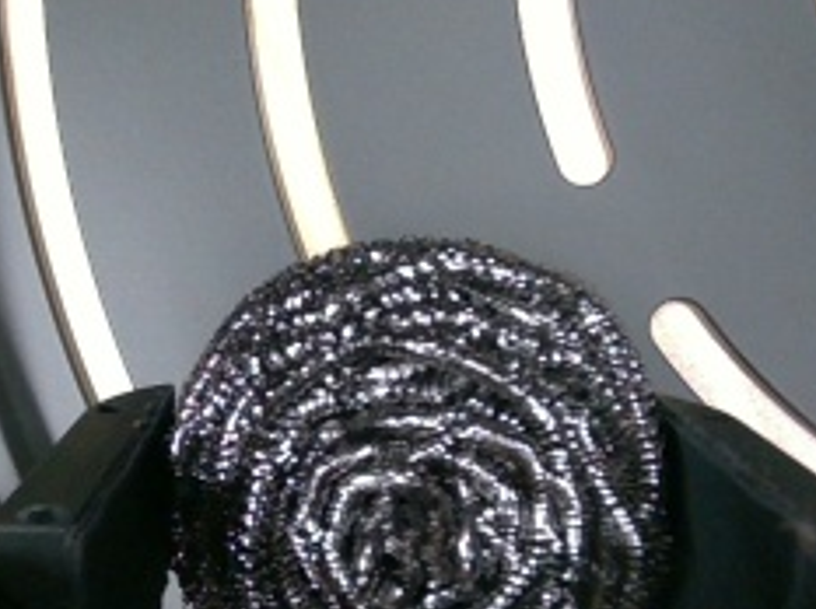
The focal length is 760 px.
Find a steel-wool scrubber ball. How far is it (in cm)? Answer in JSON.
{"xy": [415, 446], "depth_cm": 6.6}
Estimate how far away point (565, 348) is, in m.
0.07
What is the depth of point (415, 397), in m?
0.07
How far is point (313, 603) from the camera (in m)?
0.07
